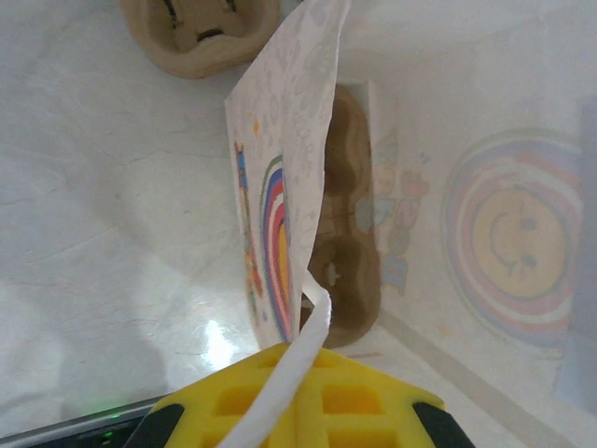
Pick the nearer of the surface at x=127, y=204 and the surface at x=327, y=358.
surface at x=327, y=358

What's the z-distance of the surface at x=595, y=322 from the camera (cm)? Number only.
17.6

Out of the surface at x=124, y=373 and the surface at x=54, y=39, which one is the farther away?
surface at x=124, y=373

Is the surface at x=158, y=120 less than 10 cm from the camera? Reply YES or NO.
NO

